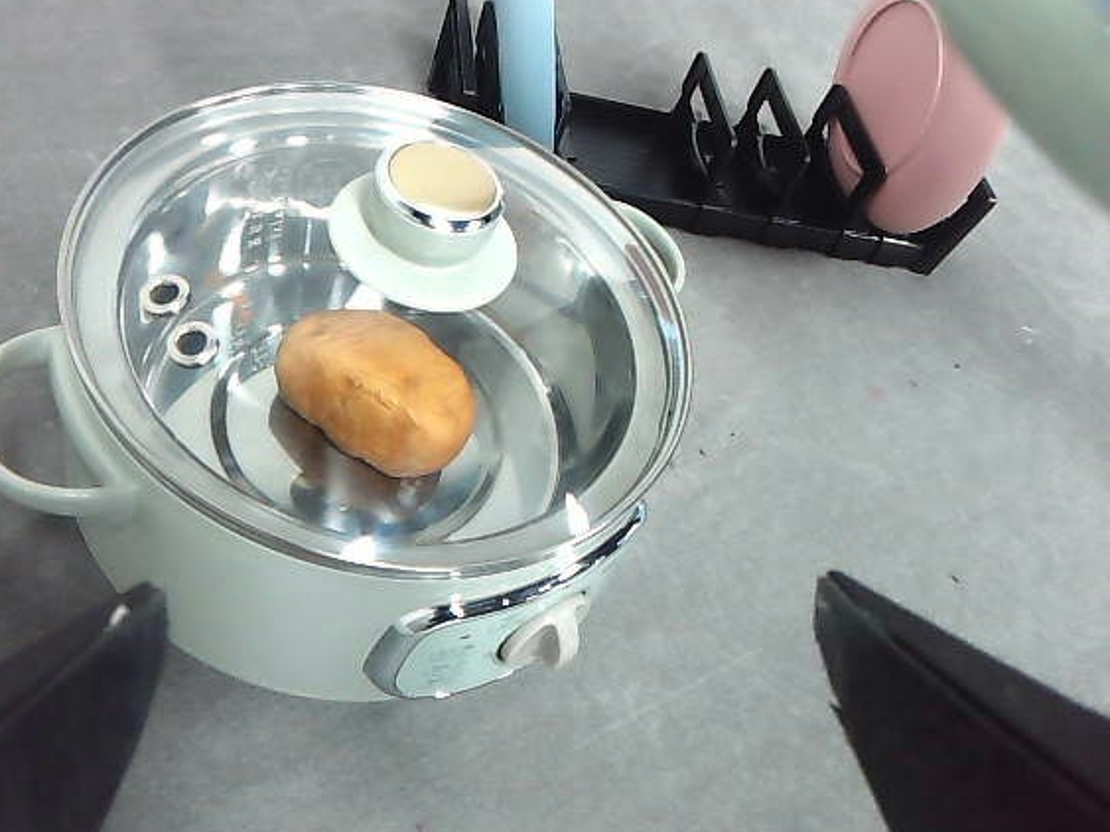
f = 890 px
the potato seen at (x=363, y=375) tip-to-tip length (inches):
3.6
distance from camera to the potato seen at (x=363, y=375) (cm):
37.0
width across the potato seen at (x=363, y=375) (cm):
6.2
